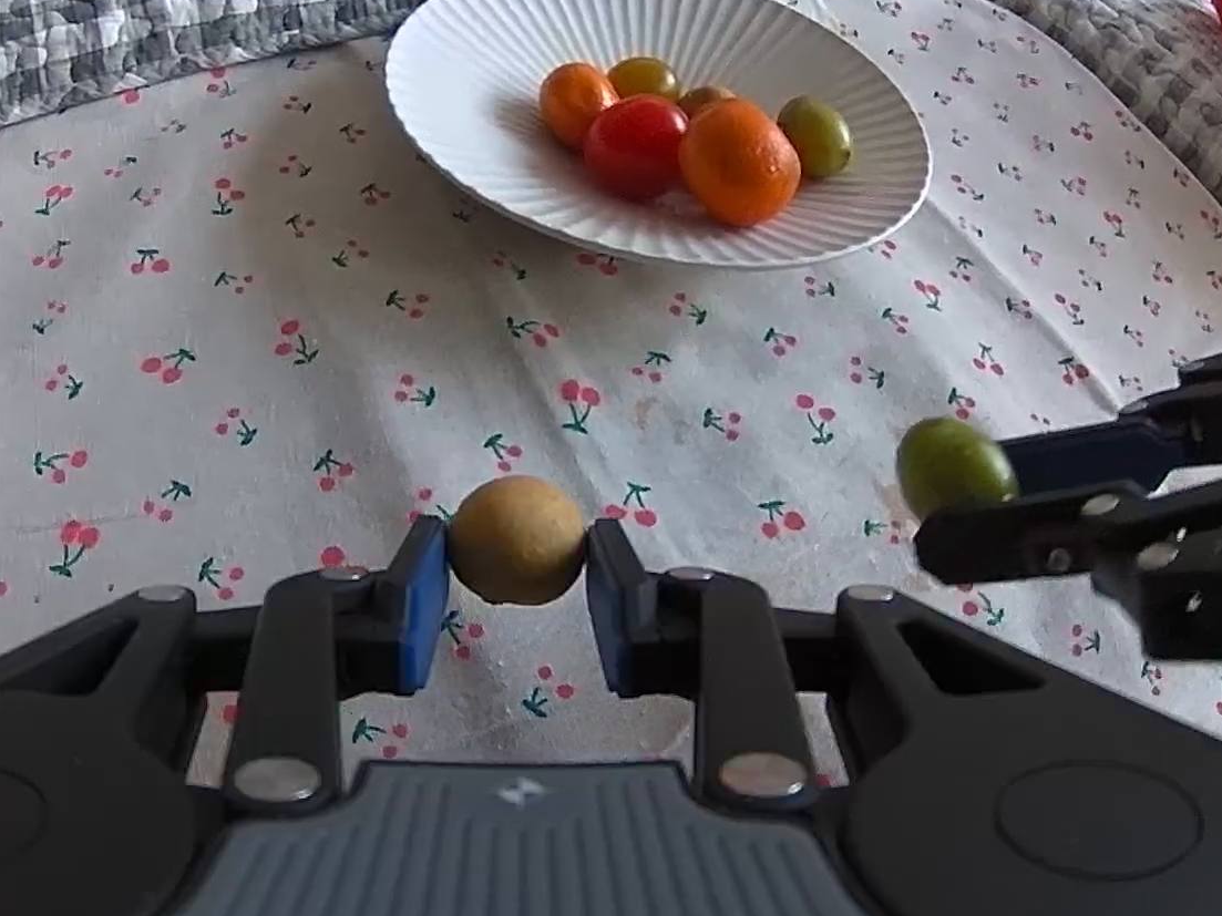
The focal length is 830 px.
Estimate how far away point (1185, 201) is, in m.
0.339
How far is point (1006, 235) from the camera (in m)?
0.327
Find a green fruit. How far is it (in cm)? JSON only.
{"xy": [951, 460], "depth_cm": 17.2}
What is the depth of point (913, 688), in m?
0.070
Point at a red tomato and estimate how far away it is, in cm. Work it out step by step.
Location: (630, 145)
Endpoints: (626, 198), (641, 94)
Apparent span = √((641 − 626)² + (198 − 94)²) = 105 px
Physical span ≈ 3.8 cm
Depth = focal length × physical span ÷ apparent span = 830 × 3.8 ÷ 105 = 30.0 cm
